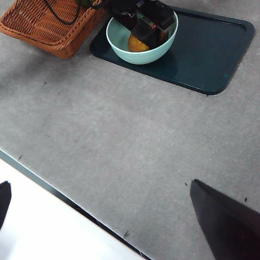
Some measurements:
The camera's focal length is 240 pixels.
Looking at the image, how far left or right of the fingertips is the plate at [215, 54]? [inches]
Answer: 7.7 in to the right
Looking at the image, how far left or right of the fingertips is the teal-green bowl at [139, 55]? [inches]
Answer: 2.5 in to the right
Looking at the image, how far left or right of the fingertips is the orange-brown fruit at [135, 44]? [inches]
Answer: 2.3 in to the right
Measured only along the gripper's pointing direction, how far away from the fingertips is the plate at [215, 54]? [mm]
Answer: about 330 mm
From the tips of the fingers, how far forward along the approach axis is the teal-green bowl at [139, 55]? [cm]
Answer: about 31.0 cm
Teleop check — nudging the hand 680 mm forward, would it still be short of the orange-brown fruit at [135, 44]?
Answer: no
